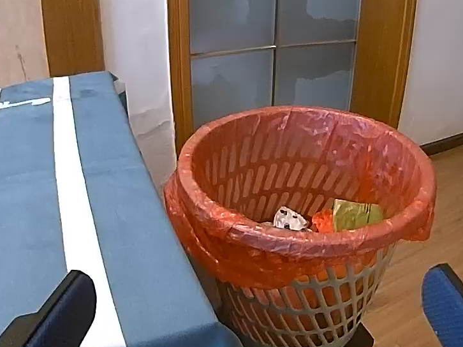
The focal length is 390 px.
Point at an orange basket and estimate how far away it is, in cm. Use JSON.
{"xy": [298, 295], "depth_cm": 37.4}
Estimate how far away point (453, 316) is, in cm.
8.7
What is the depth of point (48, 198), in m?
0.32
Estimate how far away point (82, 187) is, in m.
0.34
